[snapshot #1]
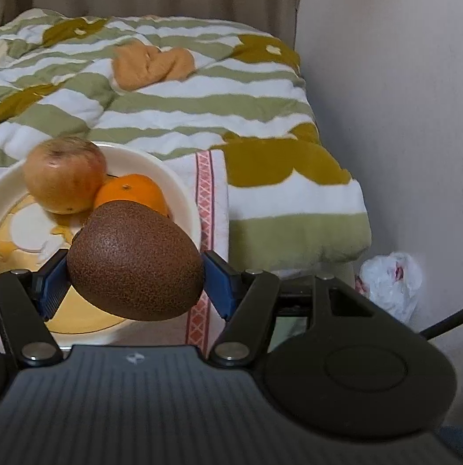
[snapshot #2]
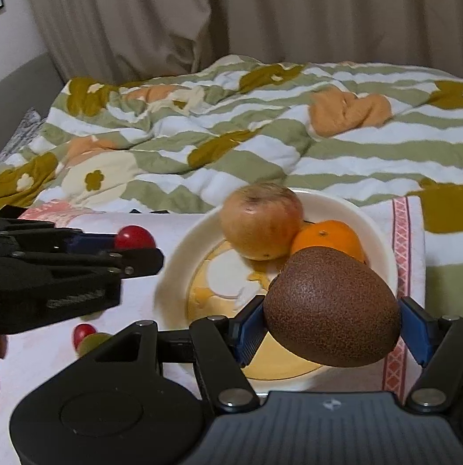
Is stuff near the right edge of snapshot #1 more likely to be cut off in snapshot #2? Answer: yes
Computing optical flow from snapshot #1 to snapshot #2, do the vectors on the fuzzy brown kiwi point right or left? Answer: right
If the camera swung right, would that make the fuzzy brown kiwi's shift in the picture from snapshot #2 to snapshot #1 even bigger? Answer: yes
